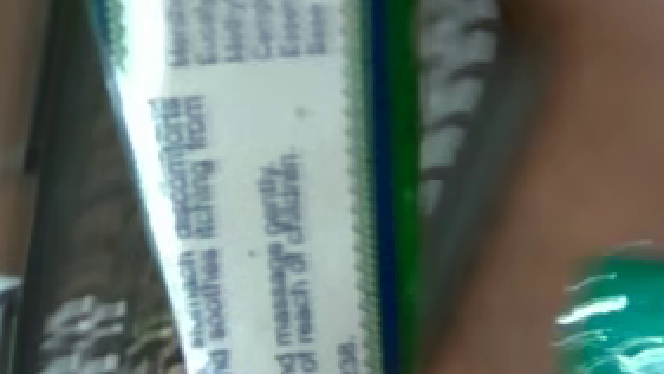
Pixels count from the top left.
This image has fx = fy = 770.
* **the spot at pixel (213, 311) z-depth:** 5.9 cm
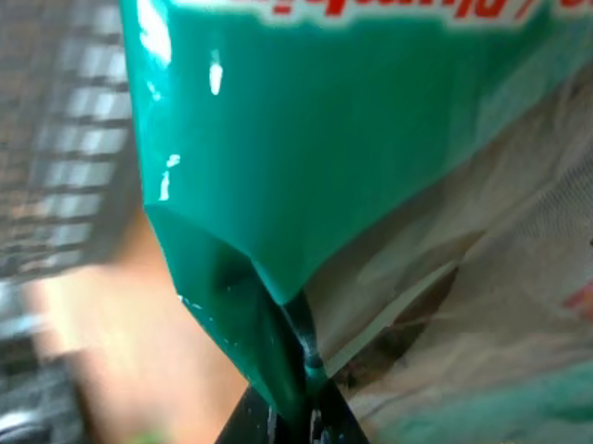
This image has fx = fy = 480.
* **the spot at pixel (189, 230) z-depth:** 6.9 cm
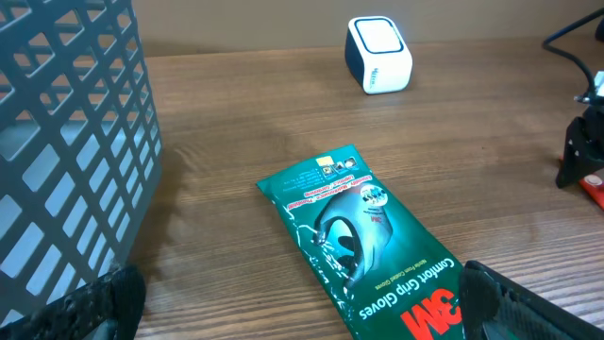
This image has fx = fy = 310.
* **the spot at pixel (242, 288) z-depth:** 28.6 cm
